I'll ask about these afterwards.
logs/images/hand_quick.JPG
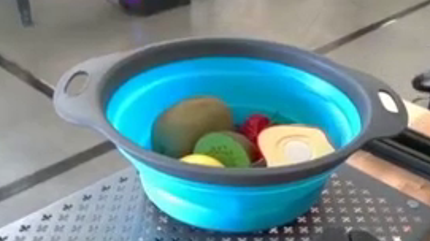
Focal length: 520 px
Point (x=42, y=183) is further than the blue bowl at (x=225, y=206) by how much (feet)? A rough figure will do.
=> 6 ft
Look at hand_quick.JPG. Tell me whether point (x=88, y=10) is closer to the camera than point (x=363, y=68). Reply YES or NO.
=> NO
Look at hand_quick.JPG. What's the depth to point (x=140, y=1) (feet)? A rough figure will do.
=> 11 ft
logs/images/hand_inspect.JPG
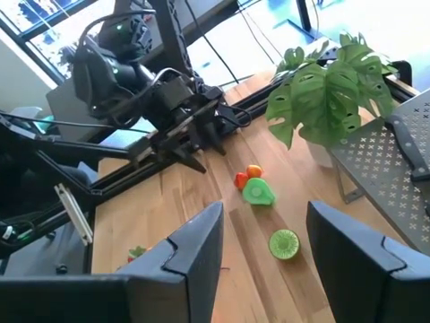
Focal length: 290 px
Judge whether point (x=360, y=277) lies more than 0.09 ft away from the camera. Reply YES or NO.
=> YES
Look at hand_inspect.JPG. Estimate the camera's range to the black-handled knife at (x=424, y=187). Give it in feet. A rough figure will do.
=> 1 ft
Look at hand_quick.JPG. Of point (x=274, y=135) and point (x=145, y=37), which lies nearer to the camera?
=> Point (x=274, y=135)
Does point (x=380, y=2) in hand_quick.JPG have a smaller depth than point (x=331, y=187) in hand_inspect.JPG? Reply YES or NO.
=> NO
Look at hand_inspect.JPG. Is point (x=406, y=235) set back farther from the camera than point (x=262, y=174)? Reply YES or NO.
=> NO
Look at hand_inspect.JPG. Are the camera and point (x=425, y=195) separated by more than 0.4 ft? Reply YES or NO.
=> YES
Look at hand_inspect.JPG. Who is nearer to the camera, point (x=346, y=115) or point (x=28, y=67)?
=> Point (x=346, y=115)
